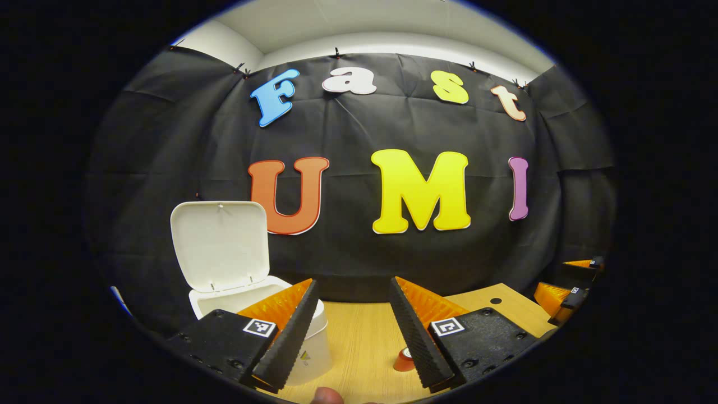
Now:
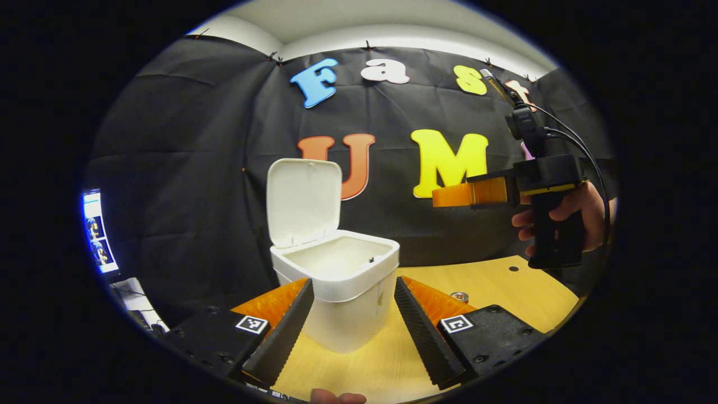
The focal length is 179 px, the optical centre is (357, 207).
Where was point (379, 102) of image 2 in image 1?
[338, 118]
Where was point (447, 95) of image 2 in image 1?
[420, 106]
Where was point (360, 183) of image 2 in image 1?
[311, 216]
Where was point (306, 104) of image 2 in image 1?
[261, 122]
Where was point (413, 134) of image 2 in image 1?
[373, 156]
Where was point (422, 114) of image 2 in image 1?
[387, 130]
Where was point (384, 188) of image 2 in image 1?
[337, 221]
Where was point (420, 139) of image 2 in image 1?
[382, 162]
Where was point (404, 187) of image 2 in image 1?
[363, 221]
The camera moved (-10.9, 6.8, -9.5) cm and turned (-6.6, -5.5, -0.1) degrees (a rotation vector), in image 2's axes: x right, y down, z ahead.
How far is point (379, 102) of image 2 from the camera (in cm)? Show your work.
In image 1: (338, 118)
Lens distortion: too large to triangulate
Depth ≈ 64.1 cm
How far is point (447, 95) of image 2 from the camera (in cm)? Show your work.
In image 1: (420, 106)
Lens distortion: too large to triangulate
Depth ≈ 58.7 cm
